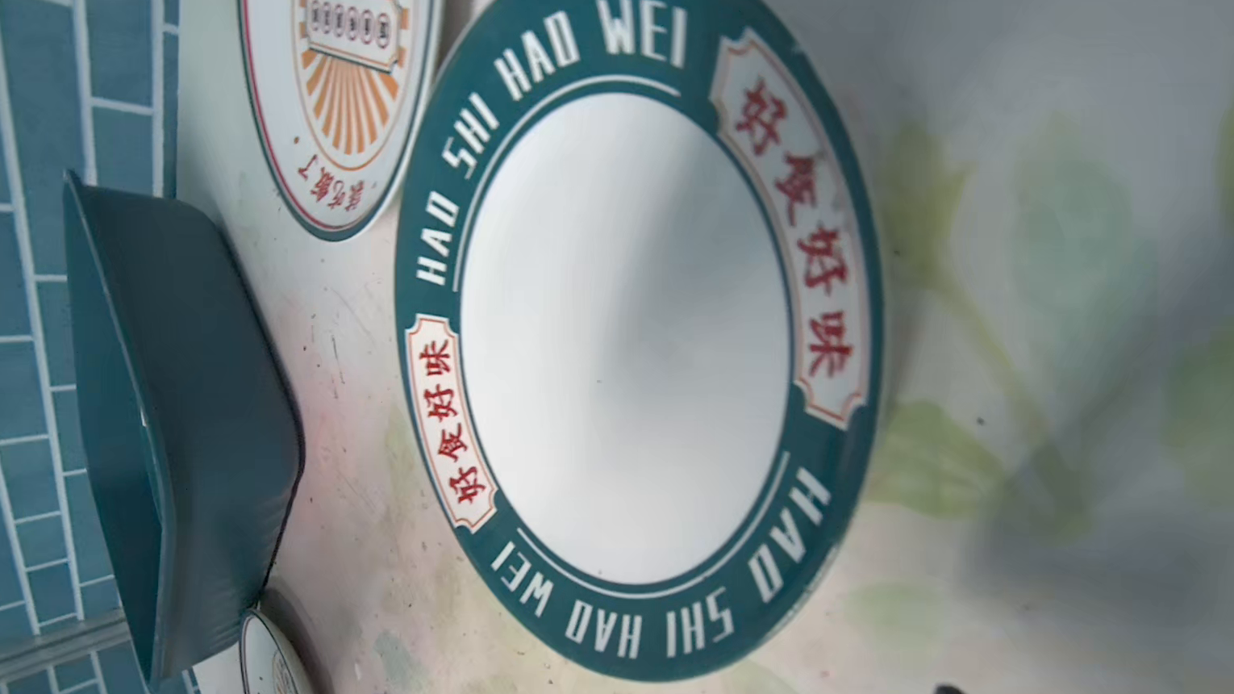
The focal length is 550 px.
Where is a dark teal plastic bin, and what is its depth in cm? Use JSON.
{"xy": [193, 438], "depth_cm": 29.0}
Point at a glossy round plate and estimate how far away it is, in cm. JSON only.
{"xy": [639, 300], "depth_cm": 15.7}
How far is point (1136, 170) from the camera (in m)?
0.088
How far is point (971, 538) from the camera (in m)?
0.111
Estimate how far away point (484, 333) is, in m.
0.200
